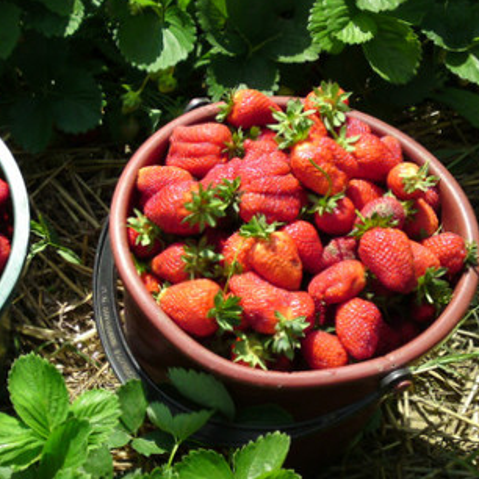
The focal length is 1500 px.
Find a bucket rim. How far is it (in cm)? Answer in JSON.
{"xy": [293, 376], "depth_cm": 106.3}
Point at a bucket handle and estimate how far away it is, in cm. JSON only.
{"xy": [210, 428], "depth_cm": 116.0}
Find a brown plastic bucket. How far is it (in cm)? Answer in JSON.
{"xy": [279, 385], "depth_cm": 106.6}
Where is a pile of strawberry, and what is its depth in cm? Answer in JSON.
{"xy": [293, 234], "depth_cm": 109.4}
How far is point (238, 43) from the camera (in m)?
1.307
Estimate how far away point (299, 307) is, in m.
1.074
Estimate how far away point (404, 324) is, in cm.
111.1
